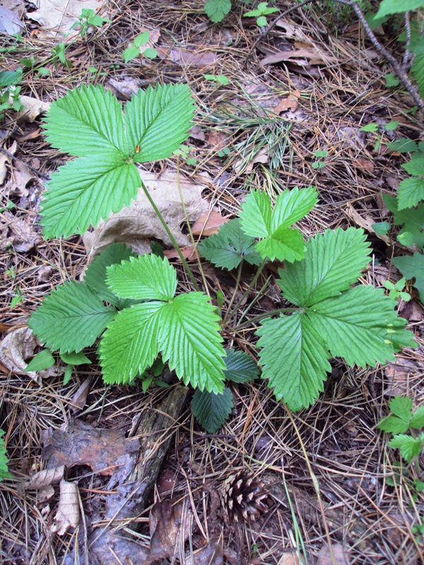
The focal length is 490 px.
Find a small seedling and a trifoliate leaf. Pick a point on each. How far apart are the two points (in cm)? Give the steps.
Small seedling: pixel (88, 21), depth ≈ 50.5 cm
Trifoliate leaf: pixel (360, 326), depth ≈ 31.3 cm
Gap in the image plane ≈ 37.5 cm
Depth gap = 50.5 − 31.3 = 19.2 cm
Total distance = √(gap in the image plane² + depth gap²) = √(37.5² + 19.2²) = 42.1 cm
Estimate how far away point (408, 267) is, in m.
0.377
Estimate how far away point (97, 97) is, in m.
0.328
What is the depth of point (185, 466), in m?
0.326
